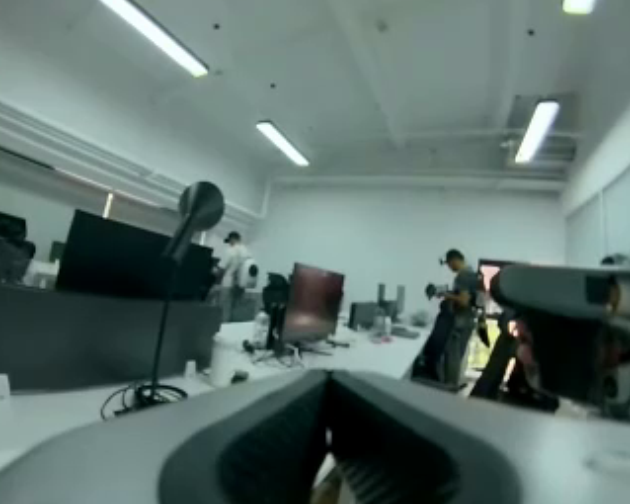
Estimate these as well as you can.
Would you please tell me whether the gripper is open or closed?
The gripper looks closed or nearly closed, as its fingers come together at the tips.
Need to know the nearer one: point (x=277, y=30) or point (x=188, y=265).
Going with point (x=188, y=265).
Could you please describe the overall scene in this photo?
This looks like an office or lab with white walls, long ceiling lights and white desks holding monitors and other items. A couple of people wearing caps are standing farther back in the room. Part of a gripper fills the bottom of the view.
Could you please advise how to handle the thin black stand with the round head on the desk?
Grip its thin pole gently and keep it upright, minding the cable.
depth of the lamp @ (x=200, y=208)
Depth: 2.7 feet.
